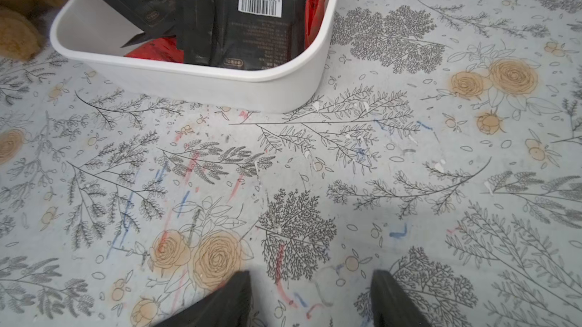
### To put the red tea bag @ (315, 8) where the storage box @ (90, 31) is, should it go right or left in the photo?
left

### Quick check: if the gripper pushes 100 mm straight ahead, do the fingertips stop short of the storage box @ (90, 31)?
yes

